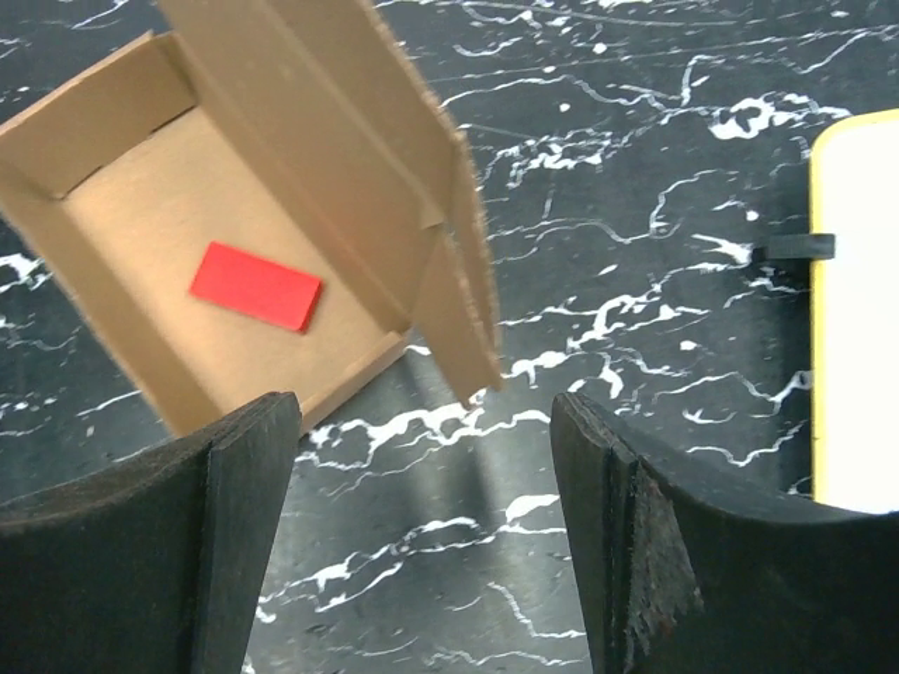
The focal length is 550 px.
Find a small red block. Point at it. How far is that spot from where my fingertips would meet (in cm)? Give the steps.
Where the fingertips would meet: at (420, 404), depth ≈ 14.9 cm
Small red block: at (247, 284), depth ≈ 27.0 cm
Forward = object depth - fingertip depth = 27.0 - 14.9 = 12.1 cm
Right of the fingertips ≈ -9.1 cm
Down from the fingertips ≈ -4.5 cm
Total distance = sqrt(forward^2 + right^2 + down^2) = sqrt(12.1^2 + (-9.1)^2 + (-4.5)^2) = 15.8 cm
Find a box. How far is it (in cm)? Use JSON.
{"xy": [273, 129], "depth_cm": 22.0}
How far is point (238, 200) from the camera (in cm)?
29.0
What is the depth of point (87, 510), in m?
0.07
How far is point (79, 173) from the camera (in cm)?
27.9
